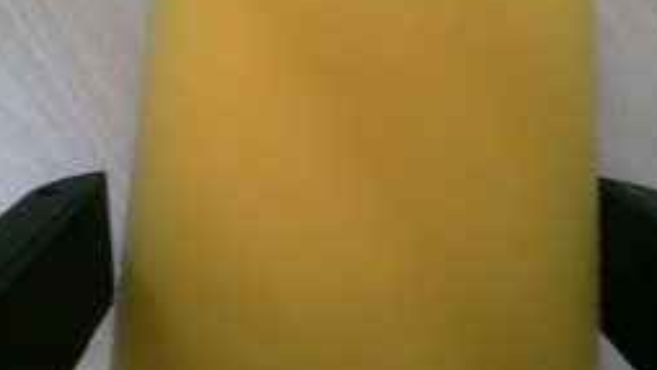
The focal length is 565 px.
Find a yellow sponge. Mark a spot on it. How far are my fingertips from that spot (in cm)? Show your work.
Where the fingertips would meet: at (333, 190), depth ~ 11.2 cm
Yellow sponge: at (363, 143), depth ~ 7.9 cm
Ahead = object depth - fingertip depth = 7.9 - 11.2 = -3.3 cm
Right of the fingertips ~ 0.2 cm
Down from the fingertips ~ -0.8 cm
Straight-line distance = sqrt(ahead**2 + right**2 + down**2) = sqrt((-3.3)**2 + 0.2**2 + (-0.8)**2) = 3.4 cm
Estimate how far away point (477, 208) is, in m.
0.078
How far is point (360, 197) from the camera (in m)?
0.078
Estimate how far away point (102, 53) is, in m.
0.121
